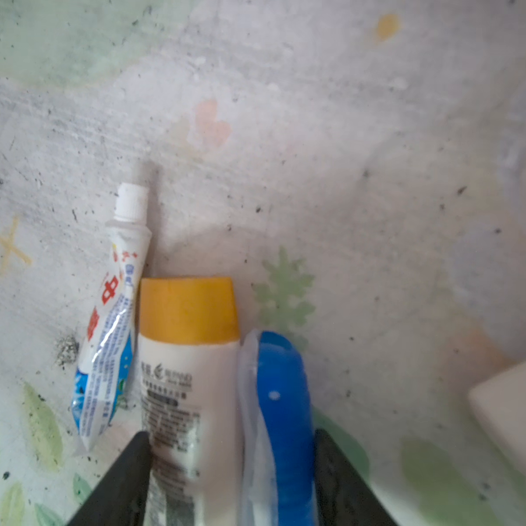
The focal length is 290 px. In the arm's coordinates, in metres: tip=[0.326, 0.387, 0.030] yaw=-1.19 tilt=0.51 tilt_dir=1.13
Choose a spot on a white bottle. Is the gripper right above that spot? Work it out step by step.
White bottle: at (185, 364)
Where the gripper would land: (231, 443)
Offset right in the image ≈ -0.010 m
Offset up in the image ≈ 0.027 m
Image right, in the arm's axes = (cos(yaw), sin(yaw)) = (cos(-1.19), sin(-1.19)) = (0.372, -0.928)
Image up, in the arm's axes = (-sin(yaw), cos(yaw)) = (0.928, 0.372)
Move = offset right * image right + offset up * image up = -0.010 * (0.372, -0.928) + 0.027 * (0.928, 0.372) = (0.021, 0.019) m
Target = tip + move = (0.326, 0.387) + (0.021, 0.019) = (0.347, 0.406) m
Distance to move = sqrt(0.021^2 + 0.019^2) = 0.028 m
Lined up (within 0.02 m)? 0.028 >= 0.02, so no
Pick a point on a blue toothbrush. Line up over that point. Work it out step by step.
Blue toothbrush: at (282, 387)
Where the gripper would land: (231, 443)
Offset right in the image ≈ 0.017 m
Offset up in the image ≈ 0.021 m
Image right, in the arm's axes = (cos(yaw), sin(yaw)) = (cos(-1.19), sin(-1.19)) = (0.372, -0.928)
Image up, in the arm's axes = (-sin(yaw), cos(yaw)) = (0.928, 0.372)
Move = offset right * image right + offset up * image up = 0.017 * (0.372, -0.928) + 0.021 * (0.928, 0.372) = (0.026, -0.008) m
Target = tip + move = (0.326, 0.387) + (0.026, -0.008) = (0.352, 0.379) m
Distance to move = sqrt(0.026^2 + (-0.008)^2) = 0.027 m
Lined up already (within 0.02 m)? 0.027 >= 0.02, so no
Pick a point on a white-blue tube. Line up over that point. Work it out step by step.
White-blue tube: at (113, 328)
Where the gripper would land: (231, 443)
Offset right in the image ≈ -0.051 m
Offset up in the image ≈ 0.030 m
Image right, in the arm's axes = (cos(yaw), sin(yaw)) = (cos(-1.19), sin(-1.19)) = (0.372, -0.928)
Image up, in the arm's axes = (-sin(yaw), cos(yaw)) = (0.928, 0.372)
Move = offset right * image right + offset up * image up = -0.051 * (0.372, -0.928) + 0.030 * (0.928, 0.372) = (0.009, 0.058) m
Target = tip + move = (0.326, 0.387) + (0.009, 0.058) = (0.335, 0.445) m
Distance to move = sqrt(0.009^2 + 0.058^2) = 0.059 m
Lined up already (within 0.02 m)? 0.059 >= 0.02, so no
